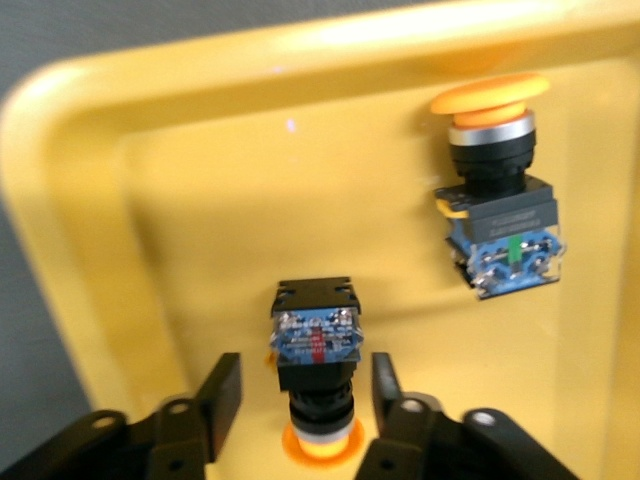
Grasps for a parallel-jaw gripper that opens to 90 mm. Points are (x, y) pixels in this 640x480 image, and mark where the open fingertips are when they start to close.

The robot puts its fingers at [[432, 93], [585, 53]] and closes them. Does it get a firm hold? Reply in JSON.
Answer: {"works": false, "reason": "blocked"}

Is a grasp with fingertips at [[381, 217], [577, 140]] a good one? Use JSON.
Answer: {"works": true}

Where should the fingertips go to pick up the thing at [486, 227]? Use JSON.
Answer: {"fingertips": [[411, 205], [551, 166]]}

